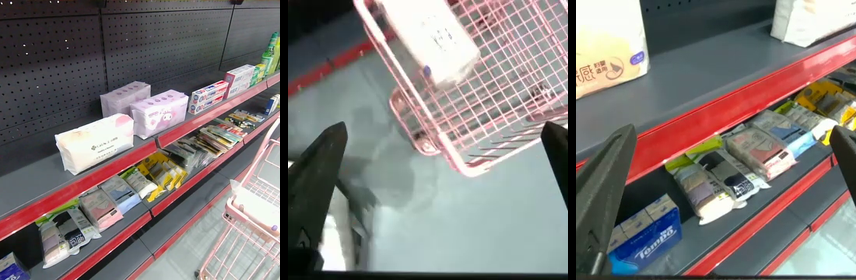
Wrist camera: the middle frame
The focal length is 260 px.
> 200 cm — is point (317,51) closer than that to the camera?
Yes.
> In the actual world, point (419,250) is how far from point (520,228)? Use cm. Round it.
Roughly 47 cm.
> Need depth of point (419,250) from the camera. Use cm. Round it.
Roughly 112 cm.
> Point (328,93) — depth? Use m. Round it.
Roughly 1.04 m.
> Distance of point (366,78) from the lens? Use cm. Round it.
Roughly 105 cm.
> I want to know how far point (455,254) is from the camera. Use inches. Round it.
Roughly 45 in.
